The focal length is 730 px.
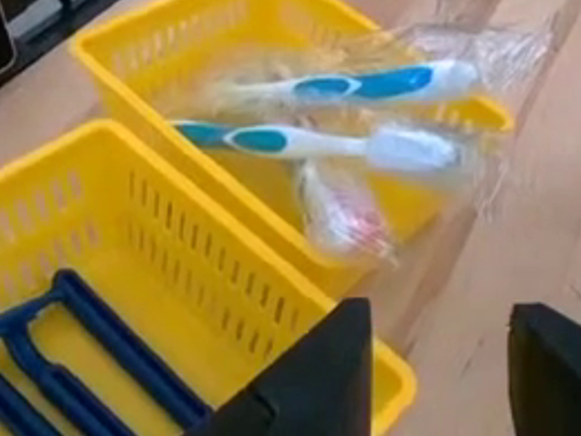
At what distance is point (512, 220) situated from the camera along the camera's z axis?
32.9 centimetres

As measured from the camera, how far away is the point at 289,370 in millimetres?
80

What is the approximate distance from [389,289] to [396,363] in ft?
0.28

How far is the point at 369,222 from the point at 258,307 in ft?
0.17

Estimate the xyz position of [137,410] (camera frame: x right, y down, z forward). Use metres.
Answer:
(-0.053, 0.067, 0.262)

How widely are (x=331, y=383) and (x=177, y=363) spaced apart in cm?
20.4

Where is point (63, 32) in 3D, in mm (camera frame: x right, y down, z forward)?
(-118, -98, 390)

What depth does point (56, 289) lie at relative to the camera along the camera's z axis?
0.926 feet

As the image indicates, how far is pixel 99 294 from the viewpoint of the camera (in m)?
0.29

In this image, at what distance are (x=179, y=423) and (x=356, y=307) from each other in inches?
6.82

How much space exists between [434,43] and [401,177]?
0.05m

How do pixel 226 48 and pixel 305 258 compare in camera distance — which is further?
pixel 226 48

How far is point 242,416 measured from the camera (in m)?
0.07

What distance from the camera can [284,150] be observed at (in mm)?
277

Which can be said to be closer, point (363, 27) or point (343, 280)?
point (343, 280)

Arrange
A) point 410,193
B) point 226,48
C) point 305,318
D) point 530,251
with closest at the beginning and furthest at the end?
point 305,318
point 410,193
point 530,251
point 226,48

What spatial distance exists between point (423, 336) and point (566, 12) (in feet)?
0.87

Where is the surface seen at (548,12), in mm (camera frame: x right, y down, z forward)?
(164, -130, 439)

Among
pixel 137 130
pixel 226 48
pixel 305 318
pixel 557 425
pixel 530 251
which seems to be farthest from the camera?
pixel 226 48

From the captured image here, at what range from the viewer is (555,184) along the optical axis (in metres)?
0.34

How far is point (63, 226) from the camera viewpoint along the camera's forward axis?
278mm

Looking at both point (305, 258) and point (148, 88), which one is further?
point (148, 88)

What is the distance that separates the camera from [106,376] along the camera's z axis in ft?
0.88
